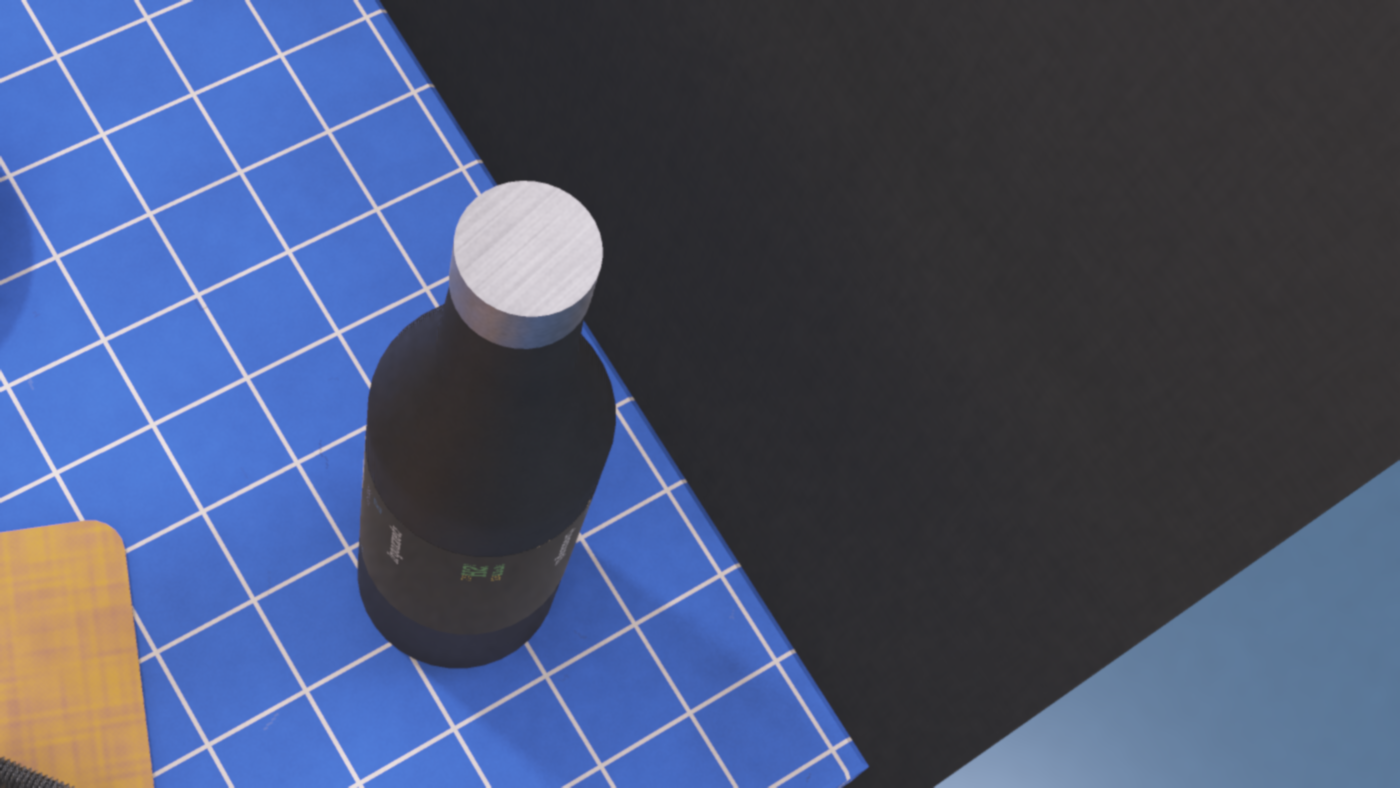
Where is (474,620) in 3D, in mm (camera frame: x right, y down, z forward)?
(-61, 62, 578)

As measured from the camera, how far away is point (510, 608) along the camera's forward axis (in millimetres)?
575

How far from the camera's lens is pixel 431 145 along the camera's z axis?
0.689m

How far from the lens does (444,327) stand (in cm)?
45.6

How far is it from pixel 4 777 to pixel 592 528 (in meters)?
0.184

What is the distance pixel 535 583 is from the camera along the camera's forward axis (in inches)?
22.16

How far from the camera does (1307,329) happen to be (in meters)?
0.580

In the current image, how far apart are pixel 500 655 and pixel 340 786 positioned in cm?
5.9

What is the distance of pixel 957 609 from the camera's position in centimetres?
87.9

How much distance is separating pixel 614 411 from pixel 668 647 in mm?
146

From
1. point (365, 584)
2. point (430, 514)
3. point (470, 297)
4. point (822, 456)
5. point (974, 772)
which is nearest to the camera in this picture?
point (470, 297)

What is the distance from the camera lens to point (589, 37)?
0.936 m

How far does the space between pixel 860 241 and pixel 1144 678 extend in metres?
0.793

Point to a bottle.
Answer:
(486, 435)

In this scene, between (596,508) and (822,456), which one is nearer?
(596,508)

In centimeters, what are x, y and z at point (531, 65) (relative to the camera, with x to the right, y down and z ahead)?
(-8.1, -15.7, 101.7)

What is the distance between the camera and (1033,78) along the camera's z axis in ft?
2.100
